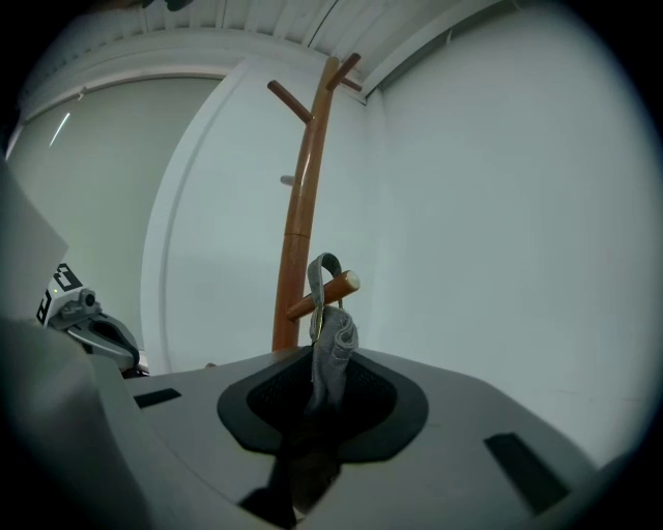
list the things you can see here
there's a wooden coat stand with pegs, a grey fabric item with a loop, white walls, a ceiling, part of a grey and black gripper and a device with a black and white marker.

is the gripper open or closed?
looks closed on the grey fabric

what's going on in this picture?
a fisheye view from a gripper shows a grey fabric item with a loop hanging on a peg of a wooden coat stand in a white-walled room.

Out of the surface at (301, 167) and the low peg seen at (337, 287), which is closer in?
the low peg seen at (337, 287)

